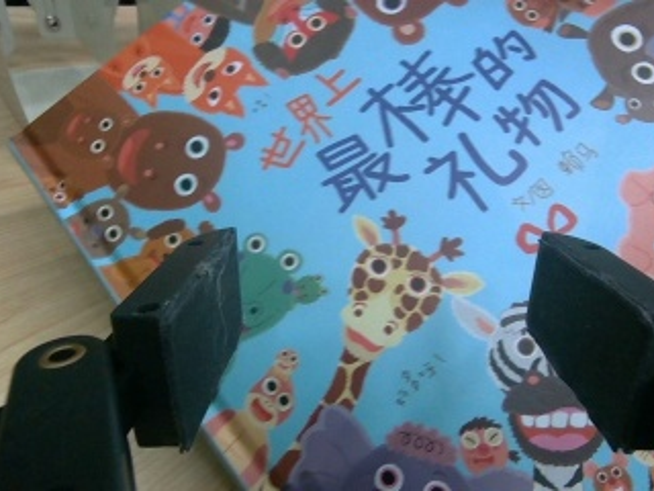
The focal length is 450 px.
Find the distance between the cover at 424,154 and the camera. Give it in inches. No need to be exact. ~7 inches
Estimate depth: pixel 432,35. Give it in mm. ~183 millimetres
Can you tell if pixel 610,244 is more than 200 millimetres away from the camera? Nope
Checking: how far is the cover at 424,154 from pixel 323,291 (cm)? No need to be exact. ~7 centimetres
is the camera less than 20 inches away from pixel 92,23 Yep
